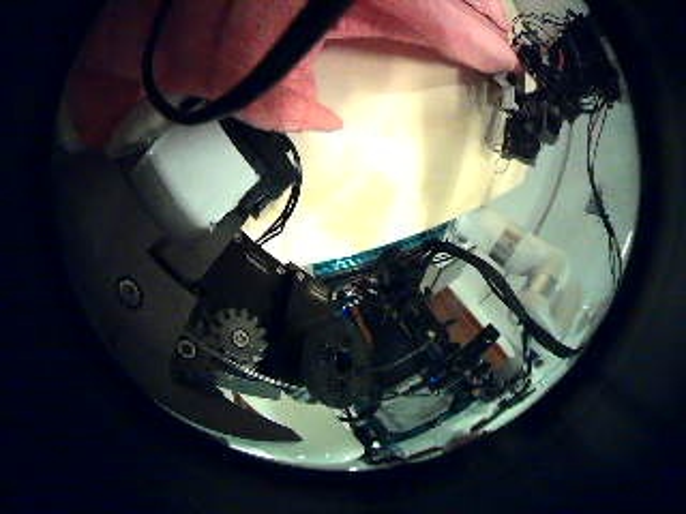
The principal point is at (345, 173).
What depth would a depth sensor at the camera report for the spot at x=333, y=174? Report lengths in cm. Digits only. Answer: 15.2
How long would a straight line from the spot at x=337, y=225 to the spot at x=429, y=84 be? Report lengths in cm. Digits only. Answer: 18.6
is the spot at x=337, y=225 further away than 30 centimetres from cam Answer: no
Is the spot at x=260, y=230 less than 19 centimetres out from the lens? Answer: yes
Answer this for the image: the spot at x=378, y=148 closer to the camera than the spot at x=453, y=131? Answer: yes
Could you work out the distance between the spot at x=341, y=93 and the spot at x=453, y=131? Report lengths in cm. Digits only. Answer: 15.5
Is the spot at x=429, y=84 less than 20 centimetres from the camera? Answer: yes
